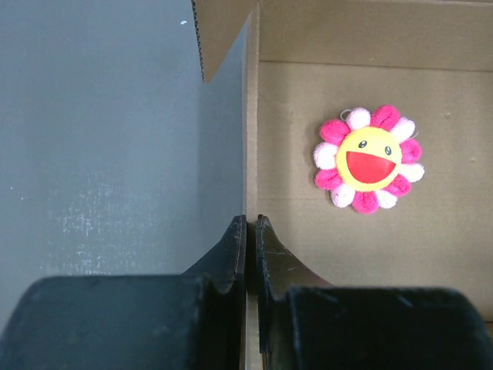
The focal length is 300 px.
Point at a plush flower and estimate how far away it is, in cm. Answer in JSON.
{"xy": [367, 156], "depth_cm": 18.2}
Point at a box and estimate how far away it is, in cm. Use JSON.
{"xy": [322, 58], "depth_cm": 19.4}
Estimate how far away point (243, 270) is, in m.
0.088
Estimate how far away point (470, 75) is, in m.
0.210
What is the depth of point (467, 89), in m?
0.209
